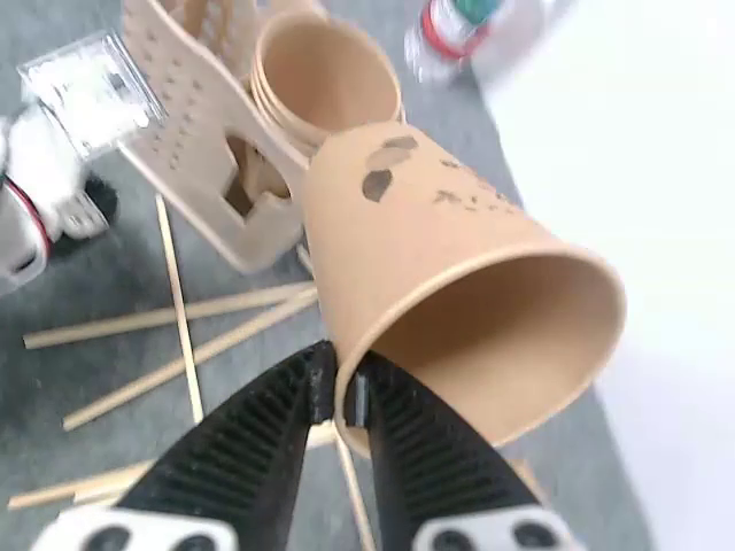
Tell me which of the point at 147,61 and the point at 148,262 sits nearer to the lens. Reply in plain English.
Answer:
The nearer one is the point at 147,61.
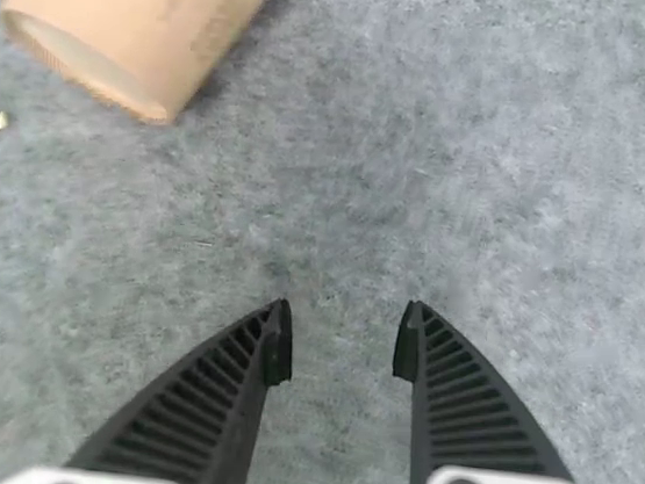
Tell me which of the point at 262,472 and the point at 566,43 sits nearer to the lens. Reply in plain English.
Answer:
The nearer one is the point at 262,472.
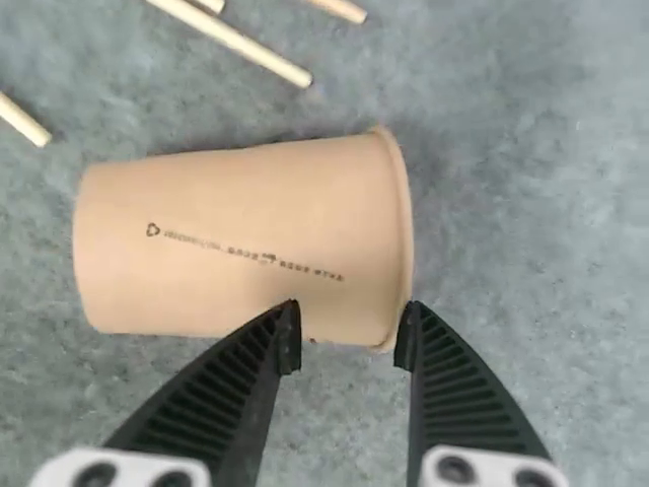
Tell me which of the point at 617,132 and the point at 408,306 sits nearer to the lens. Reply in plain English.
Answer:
The nearer one is the point at 408,306.
